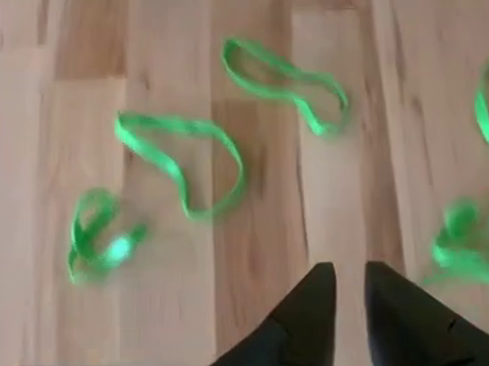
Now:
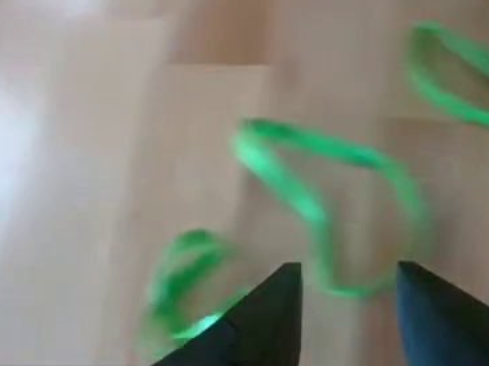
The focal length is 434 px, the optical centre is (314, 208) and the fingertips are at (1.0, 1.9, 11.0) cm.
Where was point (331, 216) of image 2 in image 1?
[185, 170]
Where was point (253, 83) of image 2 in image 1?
[121, 88]
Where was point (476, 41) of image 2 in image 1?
[265, 47]
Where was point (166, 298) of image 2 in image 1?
[80, 240]
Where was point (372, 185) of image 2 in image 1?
[210, 147]
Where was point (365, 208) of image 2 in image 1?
[208, 162]
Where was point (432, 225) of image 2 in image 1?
[251, 167]
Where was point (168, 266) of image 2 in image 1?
[79, 220]
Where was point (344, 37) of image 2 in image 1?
[180, 50]
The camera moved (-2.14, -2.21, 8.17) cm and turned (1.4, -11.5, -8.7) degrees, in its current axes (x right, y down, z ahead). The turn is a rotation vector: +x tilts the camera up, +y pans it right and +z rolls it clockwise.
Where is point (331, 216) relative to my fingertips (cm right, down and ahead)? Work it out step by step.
In image 1: (185, 170)
Lens distortion: small
With the camera's turn undone = (185, 170) rotated by (-1.4, 11.5, 8.7) degrees = (282, 170)
Parallax in x = 282 − 331 = -49 px
Pixels from centre = 282 − 314 = -32 px
Depth = (focal length × move right − pixels from centre × move ahead) ÷ parallax = (434 × (-2.14) − (-32) × 8.17) ÷ (-49) = (-928.76 − (-261.44)) ÷ (-49) = -667.32 ÷ (-49) = 13.6 cm
Right of the camera = (x − centre x) × depth ÷ focal length = (331 − 314) × 13.6 ÷ 434 = 0.5 cm
Down from the camera = (y − centre y) × depth ÷ focal length = (216 − 208) × 13.6 ÷ 434 = 0.3 cm
From the fingertips = (right, down, depth) − fingertips = (0.5, 0.3, 13.6) − (1.0, 1.9, 11.0) = (-0.5, -1.6, 2.6) cm
Would the fingertips close on that exact spot? no
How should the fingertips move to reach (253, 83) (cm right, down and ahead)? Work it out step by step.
In image 1: (121, 88)
Lens distortion: small, but the shift is too small to rely on once the turn is undone
Depth by eye ≈ 15.7 cm
Right of the camera = (x − centre x) × depth ÷ focal length = (253 − 314) × 15.7 ÷ 434 = -2.2 cm
Down from the camera = (y − centre y) × depth ÷ focal length = (83 − 208) × 15.7 ÷ 434 = -4.5 cm
From the fingertips = (right, down, depth) − fingertips = (-2.2, -4.5, 15.7) − (1.0, 1.9, 11.0) = (-3.2, -6.4, 4.7) cm
Would the fingertips close on that exact spot? no
